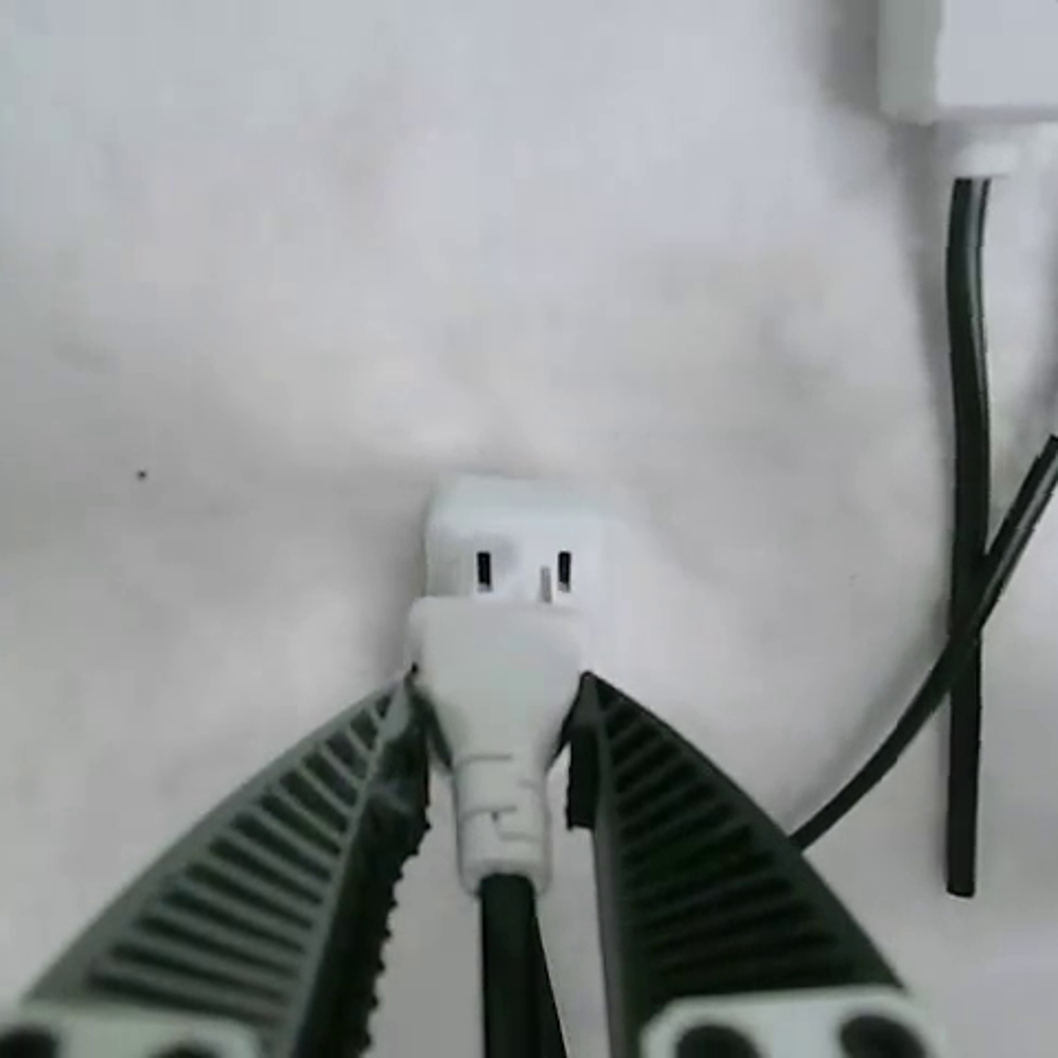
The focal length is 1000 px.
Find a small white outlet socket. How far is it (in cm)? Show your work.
Position in the image: (505, 541)
Opposite edges: (428, 520), (608, 574)
Apparent size = √((608 − 428)² + (574 − 520)²) = 188 px
Physical size ≈ 3.0 cm
Depth = focal length × physical size ÷ apparent size = 1000 × 3.0 ÷ 188 = 16.0 cm
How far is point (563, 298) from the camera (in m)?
0.152
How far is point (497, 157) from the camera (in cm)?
14.6
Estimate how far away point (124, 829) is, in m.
0.197
